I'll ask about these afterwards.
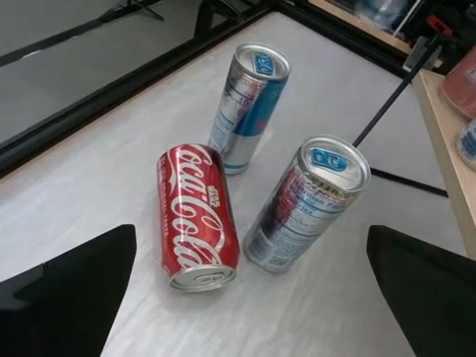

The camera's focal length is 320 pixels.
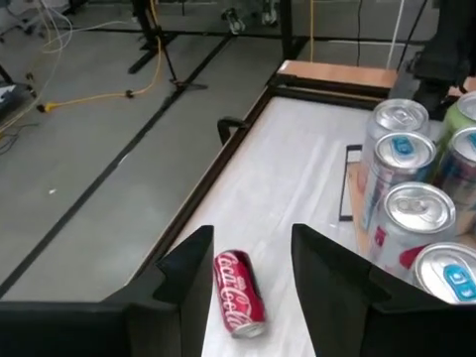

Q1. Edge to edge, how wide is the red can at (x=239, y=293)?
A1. About 6cm across.

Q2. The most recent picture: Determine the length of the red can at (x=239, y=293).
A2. Around 13cm long.

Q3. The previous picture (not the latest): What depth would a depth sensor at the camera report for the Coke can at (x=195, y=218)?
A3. About 25cm.

